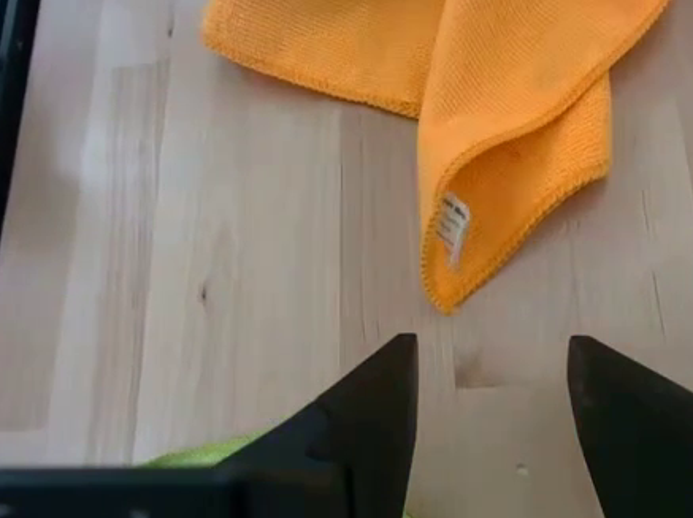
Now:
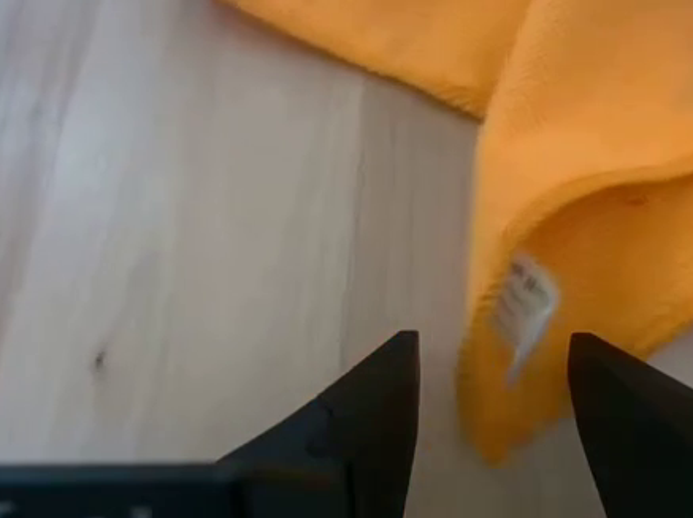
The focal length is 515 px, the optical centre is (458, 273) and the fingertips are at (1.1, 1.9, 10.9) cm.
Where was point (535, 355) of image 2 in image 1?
[463, 248]
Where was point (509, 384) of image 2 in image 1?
[451, 268]
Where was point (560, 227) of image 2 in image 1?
[469, 174]
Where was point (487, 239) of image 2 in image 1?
[428, 189]
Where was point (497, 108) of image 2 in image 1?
[426, 106]
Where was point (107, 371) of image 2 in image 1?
[208, 303]
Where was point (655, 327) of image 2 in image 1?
[524, 224]
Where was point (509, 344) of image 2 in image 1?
[449, 246]
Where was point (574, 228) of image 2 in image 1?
[477, 173]
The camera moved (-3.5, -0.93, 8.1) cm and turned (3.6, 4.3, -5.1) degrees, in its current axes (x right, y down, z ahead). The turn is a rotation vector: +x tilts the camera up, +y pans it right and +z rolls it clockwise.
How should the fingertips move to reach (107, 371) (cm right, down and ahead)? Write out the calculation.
Same point in image 1: (208, 303)
Lens distortion: small
Without the rotation = (208, 303) rotated by (-3.6, -4.3, 5.1) degrees = (154, 312)
Parallax in y = 312 - 371 = -59 px
Pixels from centre = 312 - 273 = 39 px
Depth = (focal length * move down - pixels from centre * move ahead) / parallax = (515 * (-0.93) - 39 * 8.1) / (-59) = (-478.95 - 315.9) / (-59) = -794.85 / (-59) = 13.5 cm
Right of the camera = (x - centre x) * depth / focal length = (107 - 458) * 13.5 / 515 = -9.2 cm
Down from the camera = (y - centre y) * depth / focal length = (371 - 273) * 13.5 / 515 = 2.6 cm
Offset = (right, down, depth) - fingertips = (-9.2, 2.6, 13.5) - (1.1, 1.9, 10.9) = (-10.3, 0.7, 2.6) cm
Would closing now pinch that exact spot? no
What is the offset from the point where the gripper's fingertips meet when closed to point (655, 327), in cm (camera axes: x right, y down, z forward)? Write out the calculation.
Same point in image 1: (524, 224)
Lens distortion: small
Without the rotation = (524, 224) rotated by (-3.6, -4.3, 5.1) degrees = (487, 261)
Parallax in x = 487 - 655 = -168 px
Pixels from centre = 487 - 458 = 29 px
Depth = (focal length * move right - pixels from centre * move ahead) / parallax = (515 * (-3.5) - 29 * 8.1) / (-168) = (-1802.5 - 234.9) / (-168) = -2037.4 / (-168) = 12.1 cm
Right of the camera = (x - centre x) * depth / focal length = (655 - 458) * 12.1 / 515 = 4.6 cm
Down from the camera = (y - centre y) * depth / focal length = (327 - 273) * 12.1 / 515 = 1.3 cm
Offset = (right, down, depth) - fingertips = (4.6, 1.3, 12.1) - (1.1, 1.9, 10.9) = (3.5, -0.6, 1.2) cm
Would closing now pinch that exact spot? maybe
